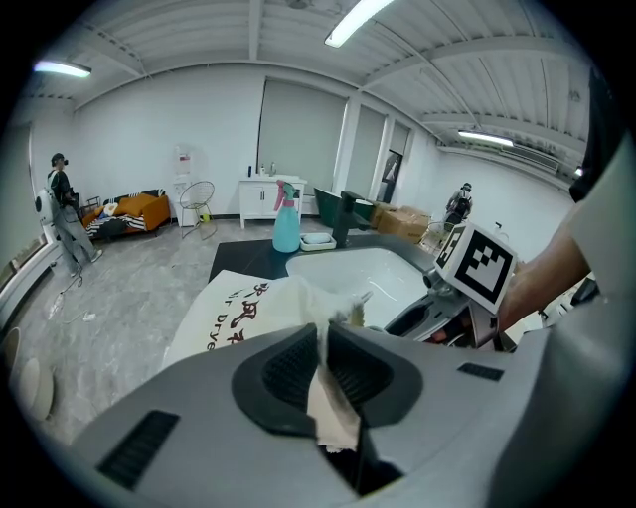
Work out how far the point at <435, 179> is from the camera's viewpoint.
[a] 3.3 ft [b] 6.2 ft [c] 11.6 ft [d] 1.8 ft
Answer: [c] 11.6 ft
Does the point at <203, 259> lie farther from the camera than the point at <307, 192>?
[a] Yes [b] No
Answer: [b] No
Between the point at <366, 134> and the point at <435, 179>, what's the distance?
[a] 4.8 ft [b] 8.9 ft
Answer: [b] 8.9 ft
